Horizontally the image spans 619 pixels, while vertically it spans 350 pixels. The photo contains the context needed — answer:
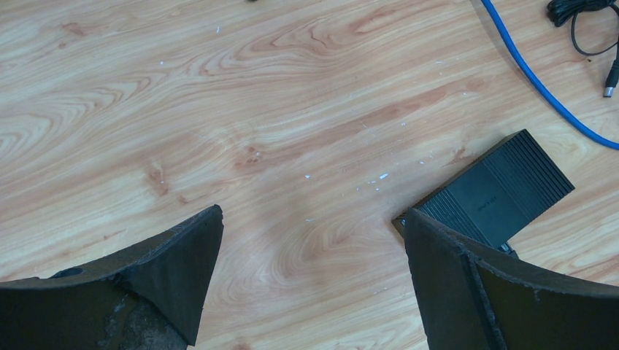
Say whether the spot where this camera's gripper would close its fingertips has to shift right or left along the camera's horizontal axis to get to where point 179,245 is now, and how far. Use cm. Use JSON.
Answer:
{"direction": "left", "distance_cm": 4.2}

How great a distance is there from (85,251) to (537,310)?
0.34 metres

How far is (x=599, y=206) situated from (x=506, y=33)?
184 mm

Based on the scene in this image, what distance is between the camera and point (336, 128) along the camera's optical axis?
29.9 cm

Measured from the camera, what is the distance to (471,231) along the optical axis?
0.26 metres

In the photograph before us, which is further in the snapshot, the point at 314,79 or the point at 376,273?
the point at 314,79

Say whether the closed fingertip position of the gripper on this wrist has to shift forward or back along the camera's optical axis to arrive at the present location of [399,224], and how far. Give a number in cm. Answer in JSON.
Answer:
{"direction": "forward", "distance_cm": 12.6}

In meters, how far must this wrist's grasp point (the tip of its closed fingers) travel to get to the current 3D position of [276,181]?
0.15

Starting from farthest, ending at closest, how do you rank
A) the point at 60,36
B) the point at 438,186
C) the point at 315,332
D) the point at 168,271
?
the point at 60,36, the point at 438,186, the point at 315,332, the point at 168,271

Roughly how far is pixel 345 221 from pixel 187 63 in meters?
0.22

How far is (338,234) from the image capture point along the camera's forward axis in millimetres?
284

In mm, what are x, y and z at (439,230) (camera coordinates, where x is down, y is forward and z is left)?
(19, 113, -44)

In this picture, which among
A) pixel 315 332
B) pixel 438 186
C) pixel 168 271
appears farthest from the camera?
pixel 438 186

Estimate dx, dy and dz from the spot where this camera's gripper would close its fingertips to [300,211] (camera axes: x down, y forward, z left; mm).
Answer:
(13, 138, 12)

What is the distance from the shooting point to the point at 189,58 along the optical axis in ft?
1.02

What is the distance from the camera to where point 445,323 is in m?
0.10

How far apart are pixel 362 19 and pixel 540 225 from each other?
260 millimetres

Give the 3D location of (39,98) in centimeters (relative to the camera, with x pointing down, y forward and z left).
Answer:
(-7.8, 30.4, 26.9)

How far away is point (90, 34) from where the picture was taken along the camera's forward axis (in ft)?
1.03

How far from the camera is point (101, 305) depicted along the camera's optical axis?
6.4 centimetres

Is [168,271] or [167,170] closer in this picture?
[168,271]

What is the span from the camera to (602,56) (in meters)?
0.31

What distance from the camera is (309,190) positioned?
29.0cm

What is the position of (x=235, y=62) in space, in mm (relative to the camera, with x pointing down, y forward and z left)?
(-114, 310, 79)

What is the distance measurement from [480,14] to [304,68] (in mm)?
189

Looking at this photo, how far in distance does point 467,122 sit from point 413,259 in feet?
0.70
